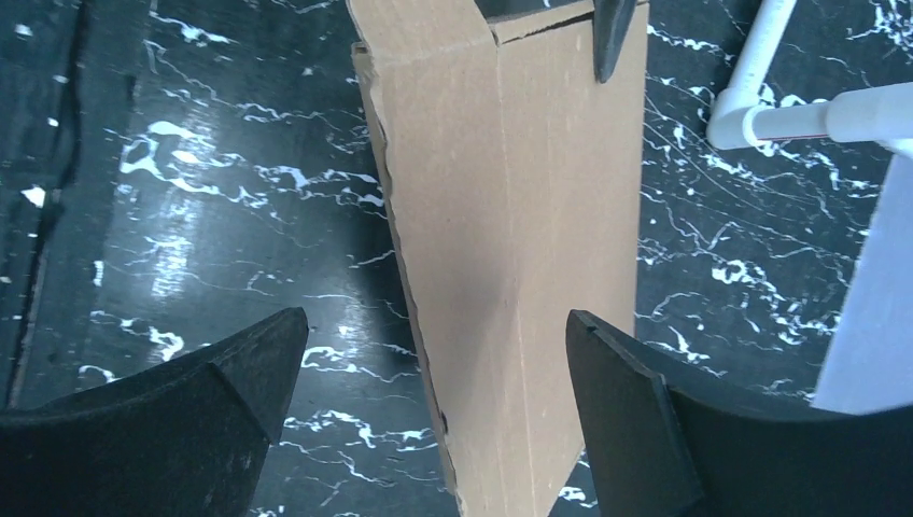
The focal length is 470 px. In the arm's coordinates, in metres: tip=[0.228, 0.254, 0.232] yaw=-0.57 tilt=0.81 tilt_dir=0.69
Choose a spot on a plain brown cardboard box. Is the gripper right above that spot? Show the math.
Plain brown cardboard box: at (505, 139)
Spot straight below the gripper: (432, 318)
Error right in the image ≈ 0.028 m
Error up in the image ≈ 0.057 m
Image right, in the arm's axes = (cos(yaw), sin(yaw)) = (cos(-0.57), sin(-0.57)) = (0.842, -0.540)
Image up, in the arm's axes = (-sin(yaw), cos(yaw)) = (0.540, 0.842)
Move = error right × image right + error up × image up = 0.028 × (0.842, -0.540) + 0.057 × (0.540, 0.842) = (0.054, 0.033) m
Goal = tip + move = (0.228, 0.254) + (0.054, 0.033) = (0.282, 0.287) m
Length of the move = √(0.054² + 0.033²) = 0.063 m
Lined up (within 0.02 m)? 0.063 ≥ 0.02, so no
